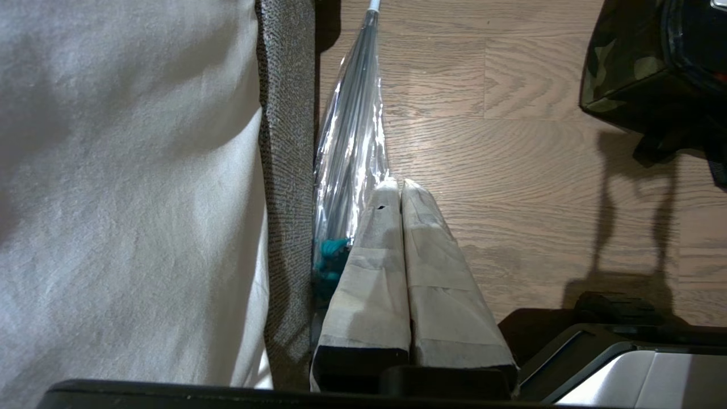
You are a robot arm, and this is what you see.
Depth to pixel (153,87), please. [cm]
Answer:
Roughly 13.4 centimeters
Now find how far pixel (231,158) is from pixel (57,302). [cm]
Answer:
Roughly 12.8 centimeters
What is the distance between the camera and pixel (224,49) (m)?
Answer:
Roughly 0.195 meters
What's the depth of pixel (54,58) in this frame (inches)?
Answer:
Roughly 3.7 inches
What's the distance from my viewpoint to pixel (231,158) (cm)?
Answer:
Roughly 21.0 centimeters
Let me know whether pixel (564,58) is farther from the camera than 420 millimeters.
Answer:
Yep
